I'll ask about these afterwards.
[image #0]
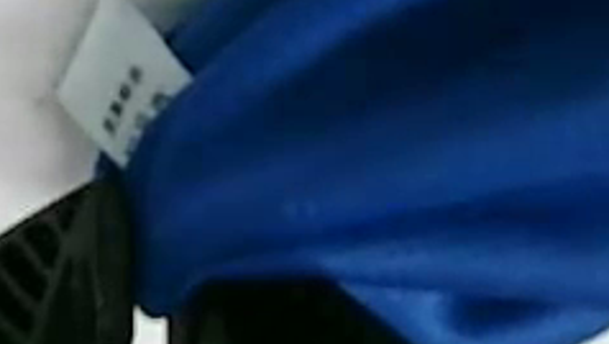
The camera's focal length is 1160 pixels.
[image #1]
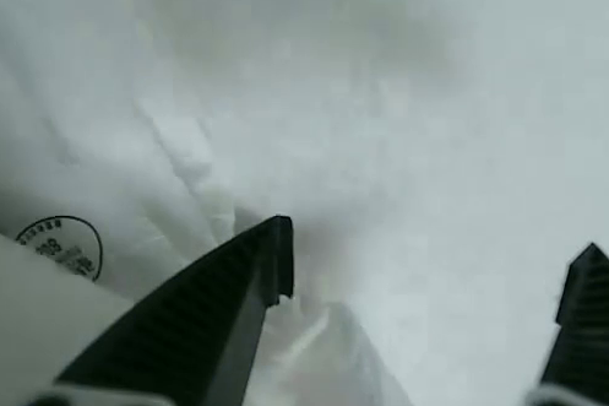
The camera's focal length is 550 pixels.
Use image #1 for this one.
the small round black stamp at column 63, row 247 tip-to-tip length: 2.4 cm
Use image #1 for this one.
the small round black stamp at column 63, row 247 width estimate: 1.7 cm
